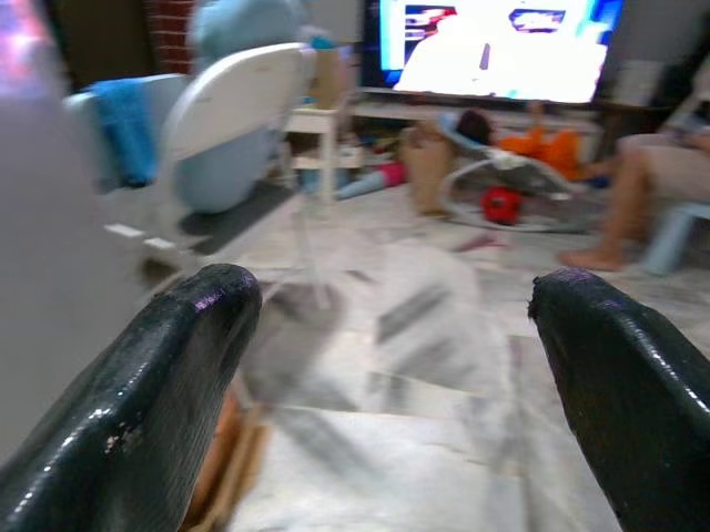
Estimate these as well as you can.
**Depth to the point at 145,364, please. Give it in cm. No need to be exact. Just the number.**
6

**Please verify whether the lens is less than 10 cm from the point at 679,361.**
Yes.

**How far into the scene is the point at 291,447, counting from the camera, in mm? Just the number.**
930

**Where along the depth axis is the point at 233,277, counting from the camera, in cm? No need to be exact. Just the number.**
9

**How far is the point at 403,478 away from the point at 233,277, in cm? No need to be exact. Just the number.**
91

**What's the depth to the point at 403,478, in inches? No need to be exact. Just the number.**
35

